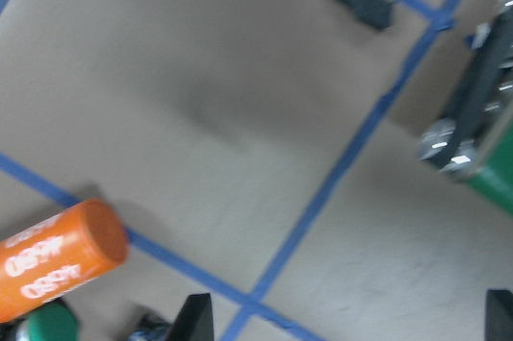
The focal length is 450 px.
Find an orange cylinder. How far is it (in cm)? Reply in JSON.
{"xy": [80, 243], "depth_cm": 25.6}
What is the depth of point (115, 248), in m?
0.28
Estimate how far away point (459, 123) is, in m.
0.24
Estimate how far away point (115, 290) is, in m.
0.31
